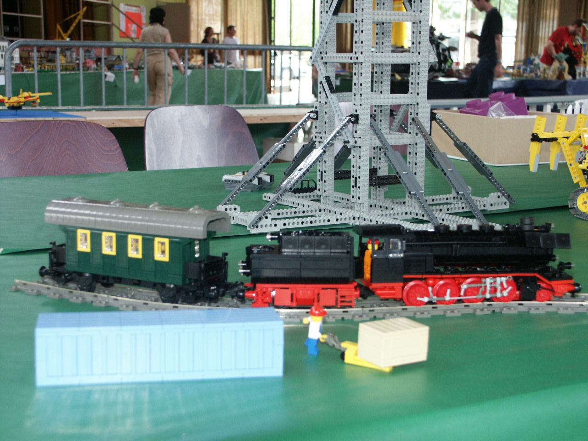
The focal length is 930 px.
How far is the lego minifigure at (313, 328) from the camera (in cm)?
79.3
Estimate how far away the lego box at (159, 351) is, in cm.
75.2
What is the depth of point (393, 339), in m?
0.76
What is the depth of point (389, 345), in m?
0.76
